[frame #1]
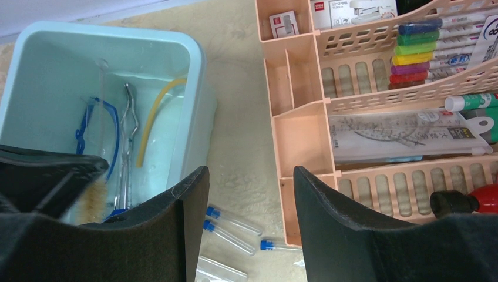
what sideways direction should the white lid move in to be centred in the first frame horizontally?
Left

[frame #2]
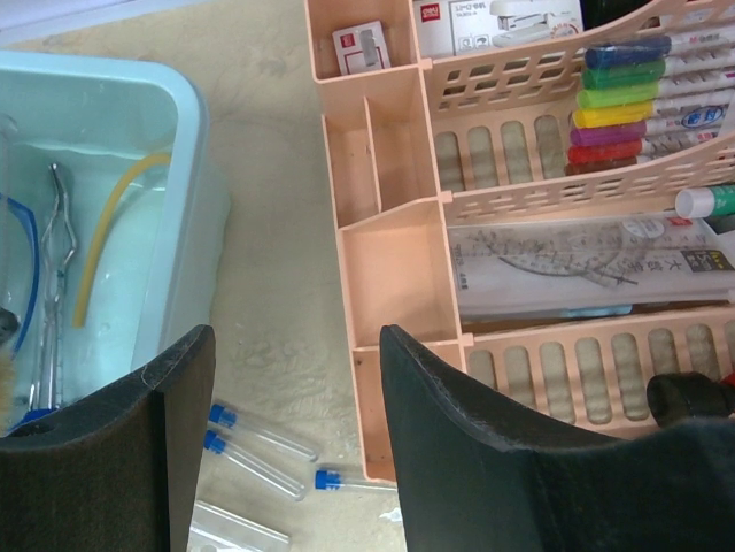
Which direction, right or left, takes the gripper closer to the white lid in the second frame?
Right

